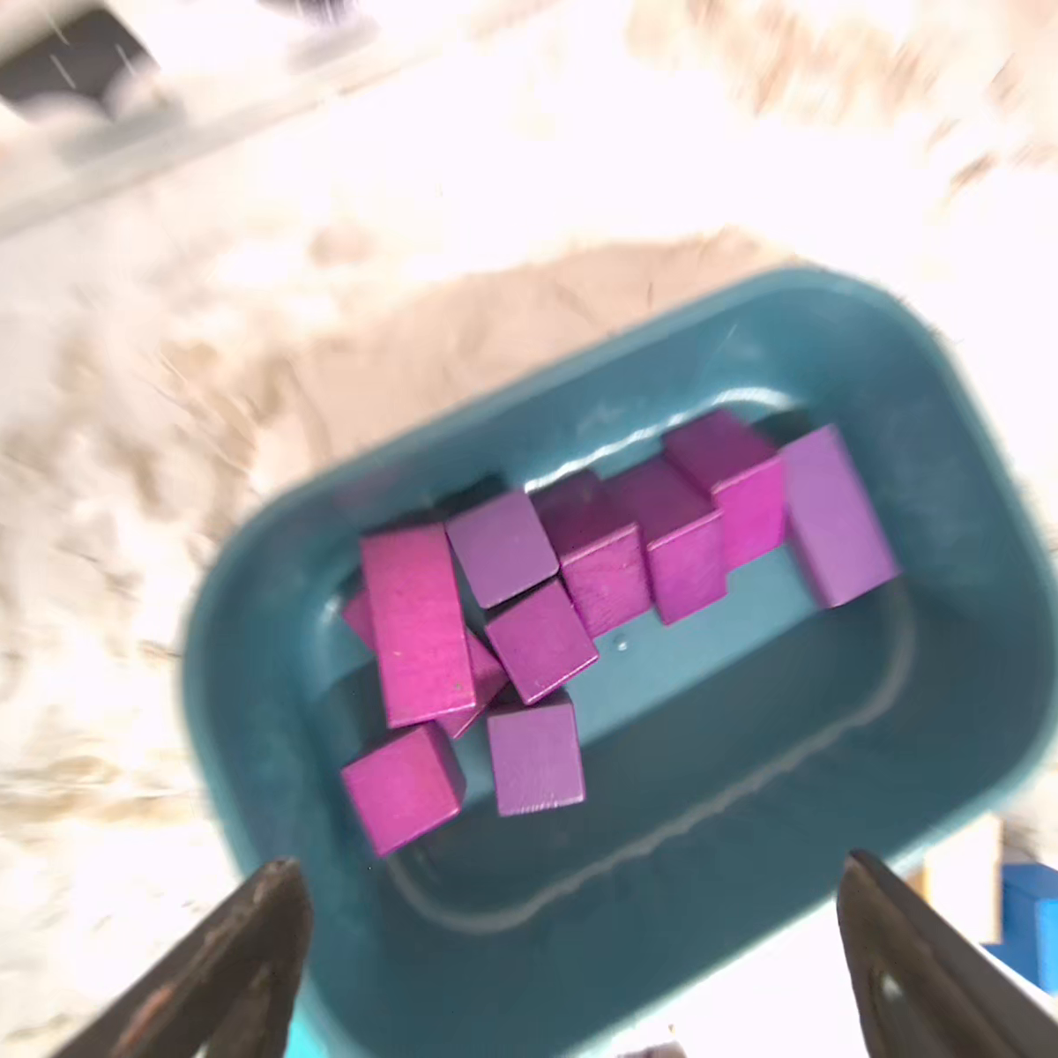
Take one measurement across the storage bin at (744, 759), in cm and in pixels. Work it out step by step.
True size ≈ 24.4 cm
Edge pixels: (238, 863), (1017, 490)
Size in the image = √((1017 − 238)² + (863 − 490)²) = 864 px
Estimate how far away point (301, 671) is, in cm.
20.6
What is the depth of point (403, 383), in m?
0.225
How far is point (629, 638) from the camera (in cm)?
22.6
